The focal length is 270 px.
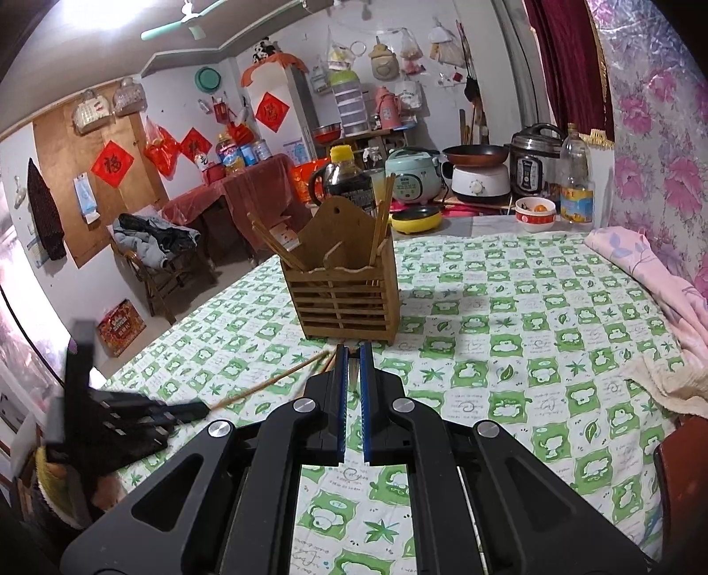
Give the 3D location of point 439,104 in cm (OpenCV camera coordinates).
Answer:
(74.3, -157.3, 193.7)

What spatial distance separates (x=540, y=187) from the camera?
71.4cm

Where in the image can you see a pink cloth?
(654, 283)

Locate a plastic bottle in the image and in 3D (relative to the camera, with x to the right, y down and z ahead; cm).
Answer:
[575, 176], at (59.9, -28.9, 51.5)

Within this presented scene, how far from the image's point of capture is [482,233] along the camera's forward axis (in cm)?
65.1

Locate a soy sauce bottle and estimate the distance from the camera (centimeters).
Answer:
(345, 176), 36.8 centimeters

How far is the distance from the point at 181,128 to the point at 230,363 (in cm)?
282.8

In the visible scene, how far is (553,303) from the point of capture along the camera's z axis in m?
0.347

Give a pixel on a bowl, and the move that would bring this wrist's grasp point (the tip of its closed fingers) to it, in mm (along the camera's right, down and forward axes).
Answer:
[536, 210], offset (496, -236, 479)

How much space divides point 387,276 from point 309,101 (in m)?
2.694

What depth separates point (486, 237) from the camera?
0.617 m

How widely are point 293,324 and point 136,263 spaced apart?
70.53 inches

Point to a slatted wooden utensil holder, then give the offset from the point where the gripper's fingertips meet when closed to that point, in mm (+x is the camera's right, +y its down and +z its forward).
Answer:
(345, 288), offset (-12, -30, 223)

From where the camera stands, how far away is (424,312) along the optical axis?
1.376 ft

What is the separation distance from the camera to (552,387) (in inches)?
9.00

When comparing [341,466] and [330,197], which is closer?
[341,466]

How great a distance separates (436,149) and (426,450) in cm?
261.6

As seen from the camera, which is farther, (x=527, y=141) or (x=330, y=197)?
(x=527, y=141)

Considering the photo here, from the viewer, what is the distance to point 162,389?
13.61 inches

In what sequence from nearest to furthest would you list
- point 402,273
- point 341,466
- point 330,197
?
point 341,466, point 330,197, point 402,273

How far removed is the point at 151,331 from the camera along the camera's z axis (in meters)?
1.681

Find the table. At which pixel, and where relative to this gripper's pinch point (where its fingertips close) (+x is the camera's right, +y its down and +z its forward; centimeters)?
(508, 309), offset (23.2, 0.4, 23.5)

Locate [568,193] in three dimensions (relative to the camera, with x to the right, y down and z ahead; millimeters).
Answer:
(569, -238, 531)
